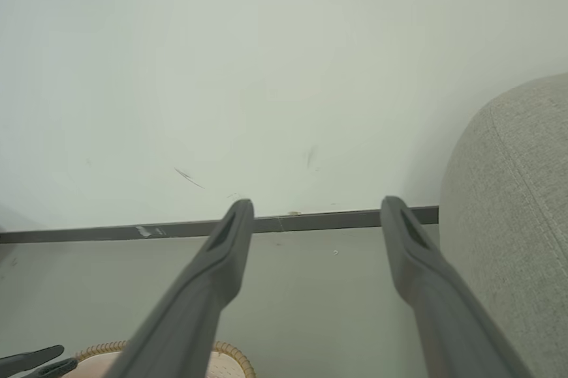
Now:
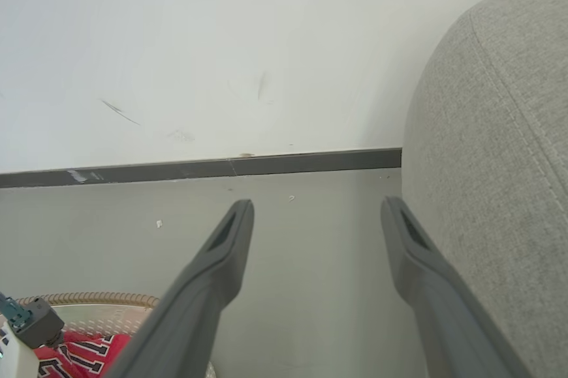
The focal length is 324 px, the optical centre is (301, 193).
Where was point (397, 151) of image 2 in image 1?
[435, 209]
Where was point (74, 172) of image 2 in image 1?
[141, 228]
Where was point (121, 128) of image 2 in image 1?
[187, 190]
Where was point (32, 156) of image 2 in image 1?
[107, 213]
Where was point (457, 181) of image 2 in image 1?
[488, 248]
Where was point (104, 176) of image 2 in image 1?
[166, 231]
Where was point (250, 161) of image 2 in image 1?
[297, 218]
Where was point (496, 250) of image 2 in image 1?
[522, 305]
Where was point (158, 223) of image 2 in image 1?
hidden
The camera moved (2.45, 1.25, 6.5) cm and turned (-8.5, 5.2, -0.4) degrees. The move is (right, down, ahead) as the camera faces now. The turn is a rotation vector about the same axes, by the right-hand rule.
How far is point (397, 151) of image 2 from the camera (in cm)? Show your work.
Match in image 1: (435, 209)
Lens distortion: small
Corrected for the turn = (435, 209) rotated by (8.5, -5.2, 0.4) degrees = (402, 162)
Parallax in y = 162 - 151 = 11 px
Pixels from centre = 162 - 193 = -31 px
Depth = (focal length × move down - pixels from centre × move ahead) / parallax = (324 × 1.25 - (-31) × 6.5) / 11 = (405 - (-201.5)) / 11 = 606.5 / 11 = 55.1 cm
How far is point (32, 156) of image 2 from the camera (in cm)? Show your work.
Match in image 1: (107, 213)
Lens distortion: too large to triangulate
Estimated depth ≈ 66.1 cm
